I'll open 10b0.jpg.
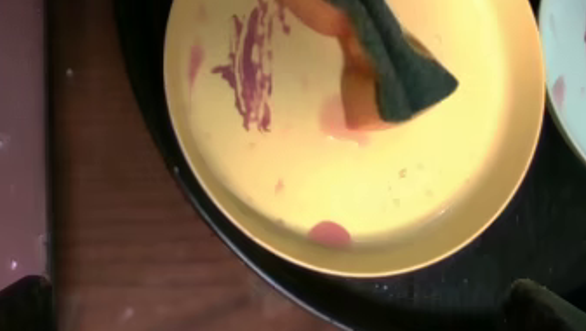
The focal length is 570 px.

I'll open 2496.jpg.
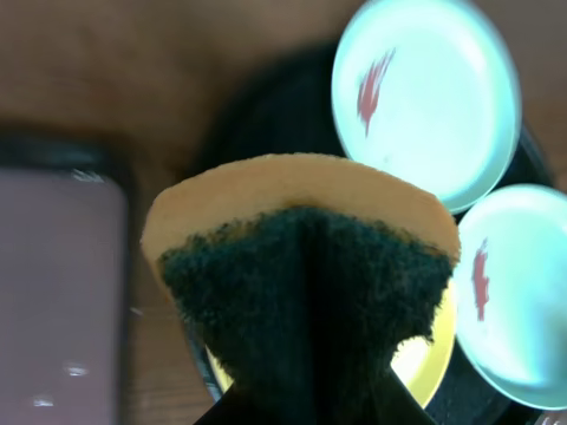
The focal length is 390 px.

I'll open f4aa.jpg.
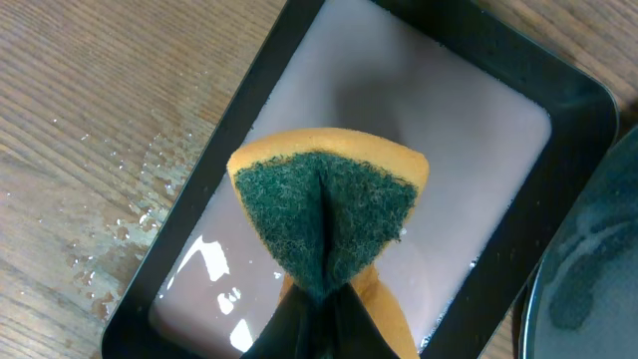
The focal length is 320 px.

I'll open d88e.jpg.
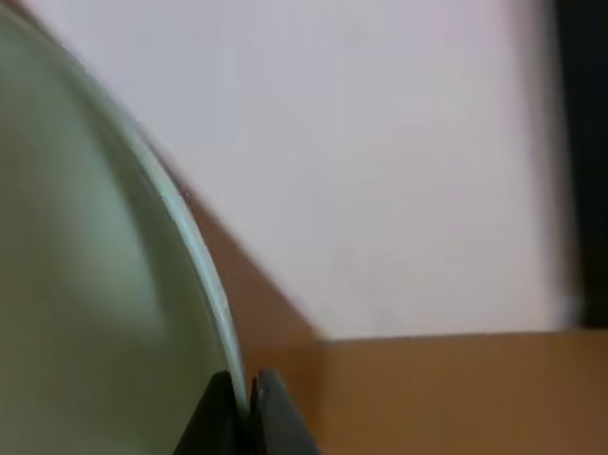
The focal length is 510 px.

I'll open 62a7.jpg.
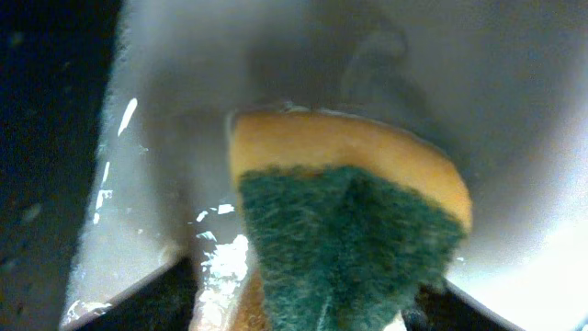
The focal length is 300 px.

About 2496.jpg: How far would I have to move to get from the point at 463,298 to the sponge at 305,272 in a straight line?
~282 mm

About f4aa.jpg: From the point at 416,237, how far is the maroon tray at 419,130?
~69 mm

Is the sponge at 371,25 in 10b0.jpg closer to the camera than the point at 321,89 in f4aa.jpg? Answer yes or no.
No

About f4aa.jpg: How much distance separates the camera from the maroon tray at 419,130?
~205 mm

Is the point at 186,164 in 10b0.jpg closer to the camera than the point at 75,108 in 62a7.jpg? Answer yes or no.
No

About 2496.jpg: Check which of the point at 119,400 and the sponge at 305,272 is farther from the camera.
The point at 119,400

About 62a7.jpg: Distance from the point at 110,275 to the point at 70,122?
~53 mm

